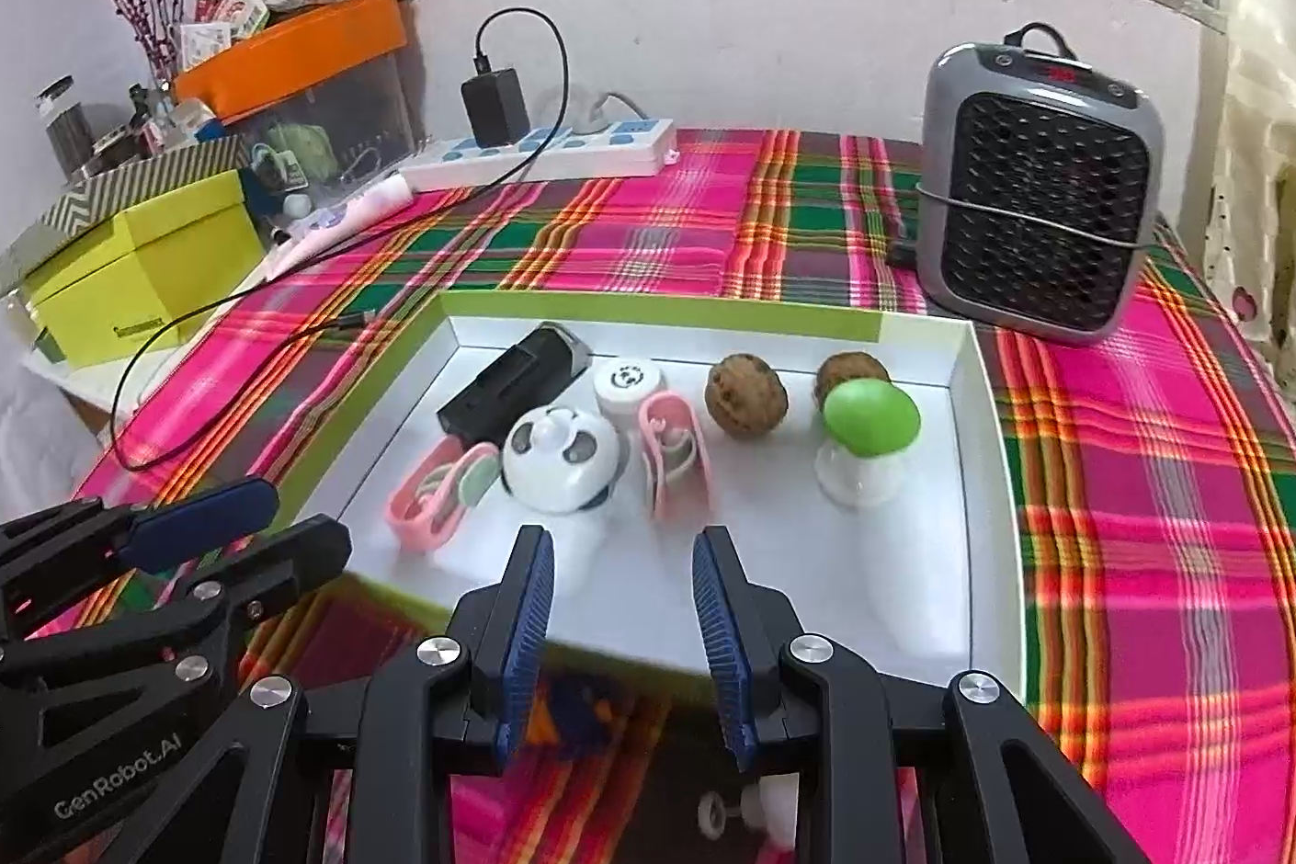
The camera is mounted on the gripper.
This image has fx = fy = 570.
Input: I need the width of the white cap @ (623, 383).
Output: Around 0.027 m across.
Input: The tray @ (915, 582) or the white cap @ (623, 383): which one is farther away from the camera?
Output: I think the white cap.
Input: Tell me the distance from the viewpoint to the yellow-green box @ (185, 246).
Output: Close to 0.367 m.
Input: If you measured straight from the white cap @ (623, 383) to the yellow-green box @ (185, 246) with a ruler, what would you get?
Output: Somewhere around 0.420 m.
